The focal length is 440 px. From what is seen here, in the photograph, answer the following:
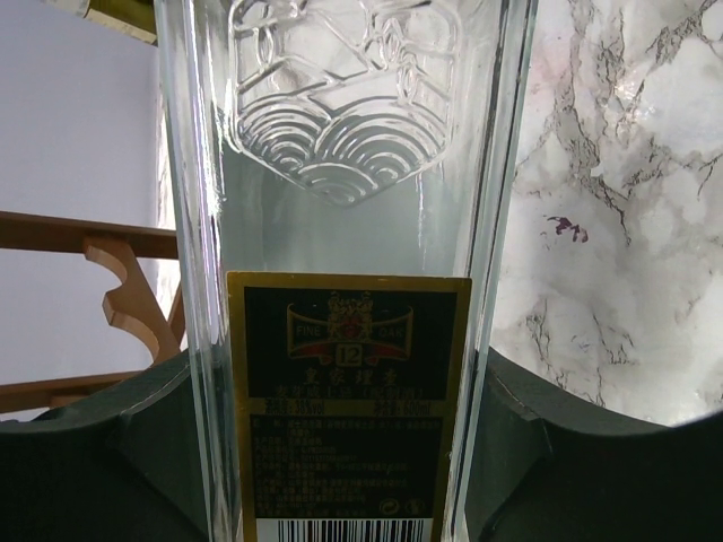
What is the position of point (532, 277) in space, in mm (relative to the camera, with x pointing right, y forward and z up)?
(100, 263, 0)

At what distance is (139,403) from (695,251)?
0.782ft

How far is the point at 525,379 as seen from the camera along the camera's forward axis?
0.09 metres

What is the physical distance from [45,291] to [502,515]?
0.69 m

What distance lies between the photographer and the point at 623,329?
8.99 inches

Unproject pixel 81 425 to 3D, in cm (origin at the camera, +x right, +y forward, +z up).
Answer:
(-4.2, 6.5, -2.2)

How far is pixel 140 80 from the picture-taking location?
2.339ft

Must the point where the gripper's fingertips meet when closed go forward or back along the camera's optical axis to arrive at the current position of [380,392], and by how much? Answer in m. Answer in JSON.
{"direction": "back", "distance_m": 0.068}

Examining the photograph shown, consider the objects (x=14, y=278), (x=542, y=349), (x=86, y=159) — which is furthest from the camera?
(x=86, y=159)

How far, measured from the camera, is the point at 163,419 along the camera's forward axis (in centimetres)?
8.3

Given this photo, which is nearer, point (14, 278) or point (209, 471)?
point (209, 471)

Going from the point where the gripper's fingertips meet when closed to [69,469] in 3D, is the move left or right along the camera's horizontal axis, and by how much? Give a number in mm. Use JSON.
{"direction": "left", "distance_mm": 32}

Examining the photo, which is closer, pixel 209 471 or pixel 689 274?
pixel 209 471

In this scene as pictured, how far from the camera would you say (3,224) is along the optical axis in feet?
1.20

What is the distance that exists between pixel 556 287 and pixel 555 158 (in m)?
0.07

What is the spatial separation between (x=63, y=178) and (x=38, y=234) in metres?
0.30

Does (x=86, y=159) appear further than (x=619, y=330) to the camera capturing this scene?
Yes

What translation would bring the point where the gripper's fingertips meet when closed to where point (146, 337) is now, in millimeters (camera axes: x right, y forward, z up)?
(-162, 190, -28)

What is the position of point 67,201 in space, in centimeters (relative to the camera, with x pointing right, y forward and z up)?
(-42.6, 62.6, 10.7)

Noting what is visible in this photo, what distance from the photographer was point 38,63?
61.8 cm

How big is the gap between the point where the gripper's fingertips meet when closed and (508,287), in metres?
0.16

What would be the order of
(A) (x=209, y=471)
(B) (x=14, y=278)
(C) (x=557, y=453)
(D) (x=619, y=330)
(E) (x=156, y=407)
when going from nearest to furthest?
(C) (x=557, y=453), (E) (x=156, y=407), (A) (x=209, y=471), (D) (x=619, y=330), (B) (x=14, y=278)

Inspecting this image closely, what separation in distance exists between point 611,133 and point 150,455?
25.7 centimetres

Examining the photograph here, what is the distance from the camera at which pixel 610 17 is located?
0.782 ft

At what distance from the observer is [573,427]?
65mm

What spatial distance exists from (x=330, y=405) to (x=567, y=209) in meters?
0.22

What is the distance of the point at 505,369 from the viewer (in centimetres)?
10.0
